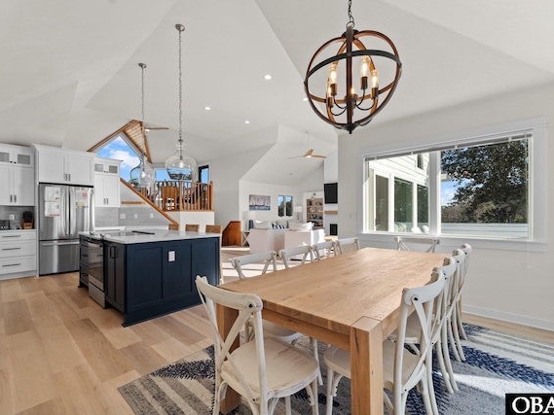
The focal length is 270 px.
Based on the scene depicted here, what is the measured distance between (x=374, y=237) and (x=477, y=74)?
232 centimetres

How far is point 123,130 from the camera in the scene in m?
10.1

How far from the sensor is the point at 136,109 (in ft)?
20.5

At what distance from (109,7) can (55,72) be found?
153 cm

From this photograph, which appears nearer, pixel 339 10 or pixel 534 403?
pixel 534 403

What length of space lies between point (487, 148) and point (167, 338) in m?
4.19

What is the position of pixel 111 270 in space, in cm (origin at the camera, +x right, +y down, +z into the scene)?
(-198, 76, 309)

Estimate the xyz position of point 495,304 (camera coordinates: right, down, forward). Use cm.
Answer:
(246, 110, 310)

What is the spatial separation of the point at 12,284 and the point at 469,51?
7131mm

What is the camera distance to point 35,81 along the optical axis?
11.3ft

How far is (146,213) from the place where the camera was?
6.87 metres

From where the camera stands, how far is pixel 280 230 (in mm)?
7667

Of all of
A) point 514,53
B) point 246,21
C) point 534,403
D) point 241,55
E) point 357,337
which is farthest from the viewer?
point 241,55

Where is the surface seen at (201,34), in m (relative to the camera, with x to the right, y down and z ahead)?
(-1.07, -2.41, 3.65)

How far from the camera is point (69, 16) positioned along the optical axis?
2.43 metres

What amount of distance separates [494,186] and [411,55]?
1.84 metres

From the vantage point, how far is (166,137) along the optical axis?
392 inches

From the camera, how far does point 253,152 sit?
353 inches

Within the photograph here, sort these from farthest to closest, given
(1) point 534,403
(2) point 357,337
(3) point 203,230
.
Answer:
(3) point 203,230 → (1) point 534,403 → (2) point 357,337

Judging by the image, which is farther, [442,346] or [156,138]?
[156,138]

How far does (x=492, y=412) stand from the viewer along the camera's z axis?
1.65 m

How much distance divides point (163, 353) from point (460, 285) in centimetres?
248

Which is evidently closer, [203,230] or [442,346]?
[442,346]
